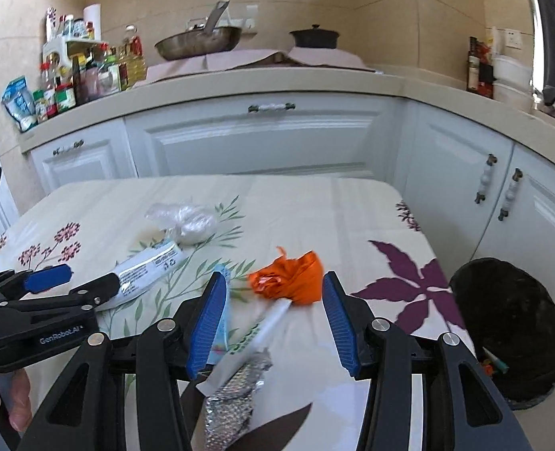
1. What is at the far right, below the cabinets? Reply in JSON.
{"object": "black bin"}
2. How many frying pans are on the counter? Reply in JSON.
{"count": 1}
3. how far is the orange wrapper @ (293, 282) from the surface at (332, 171) in real life
A rough figure will do.
I'd say 24 inches.
4. depth of the orange wrapper @ (293, 282)
A rough figure will do.
Somewhere near 7 inches.
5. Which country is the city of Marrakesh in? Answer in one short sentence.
Marrakesh is in Morocco.
6. does the thin white stick packet @ (257, 338) sit further than 2.8 inches away from the lens
Yes or no?
yes
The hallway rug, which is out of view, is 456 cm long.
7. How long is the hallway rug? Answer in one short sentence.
The hallway rug is 456 cm long.
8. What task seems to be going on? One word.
Cleaning
